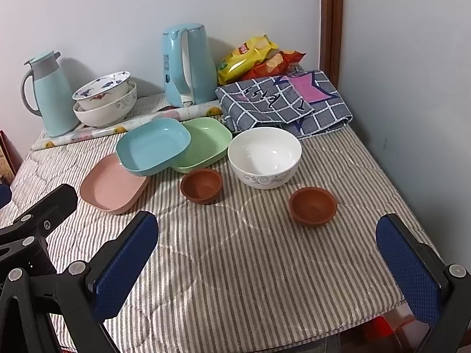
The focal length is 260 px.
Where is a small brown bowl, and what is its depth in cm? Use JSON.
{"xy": [312, 205], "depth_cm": 38.3}
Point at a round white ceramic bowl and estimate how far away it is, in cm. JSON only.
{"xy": [263, 156], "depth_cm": 46.4}
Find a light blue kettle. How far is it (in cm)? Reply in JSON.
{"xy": [189, 70], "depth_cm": 57.0}
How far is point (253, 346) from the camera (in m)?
0.232
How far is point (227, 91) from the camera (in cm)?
56.9
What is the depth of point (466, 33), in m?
0.298
